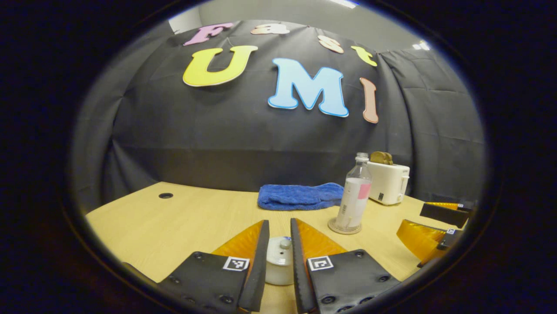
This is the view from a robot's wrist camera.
Q: What's the z-distance of the table at (x=174, y=222) from the camera? In centimetres, please. Round it.
A: 24
Q: What's the z-distance of the teapot lid at (x=280, y=255) from the camera? In centimetres, please. Round it.
A: 12
Q: What's the z-distance of the folded blue towel at (x=300, y=196) from the camera? In centimetres, please. Round it.
A: 46
Q: What's the z-distance of the white toaster at (x=388, y=183) from the camera? In centimetres, please. Round it.
A: 39
Q: What's the z-distance of the spot at (x=219, y=149) from the camera? In centimetres, please. Round it.
A: 52
